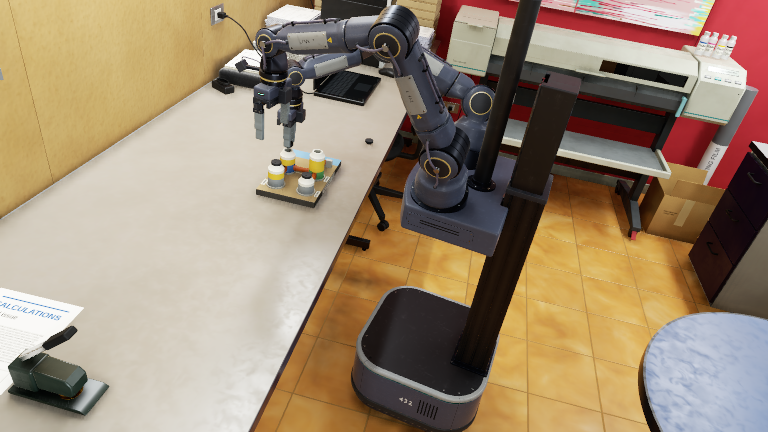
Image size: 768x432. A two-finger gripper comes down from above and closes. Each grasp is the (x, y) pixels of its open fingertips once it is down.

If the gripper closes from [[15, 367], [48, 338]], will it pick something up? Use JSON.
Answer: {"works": true}

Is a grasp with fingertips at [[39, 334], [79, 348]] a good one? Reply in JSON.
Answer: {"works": true}

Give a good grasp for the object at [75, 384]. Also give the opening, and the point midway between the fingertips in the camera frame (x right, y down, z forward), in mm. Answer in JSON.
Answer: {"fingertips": [[30, 336], [85, 338]], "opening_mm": 90, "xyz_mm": [-573, 214, 936]}

